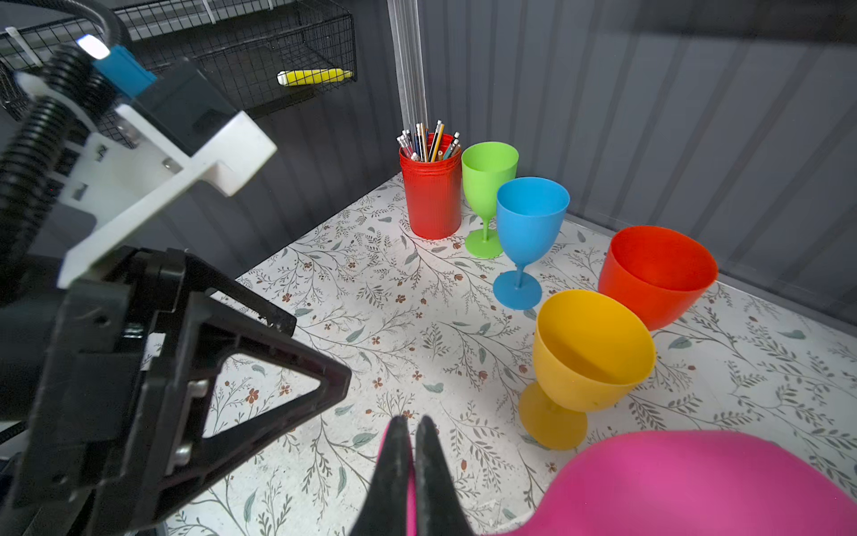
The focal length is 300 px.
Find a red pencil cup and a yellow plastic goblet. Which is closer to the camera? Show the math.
Red pencil cup: at (433, 179), depth ≈ 49.8 cm
Yellow plastic goblet: at (593, 347), depth ≈ 28.9 cm
Comparison: 28.9 < 49.8
Closer to the camera: yellow plastic goblet
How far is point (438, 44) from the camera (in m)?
0.634
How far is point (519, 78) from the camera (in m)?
0.547
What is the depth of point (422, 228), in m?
0.577
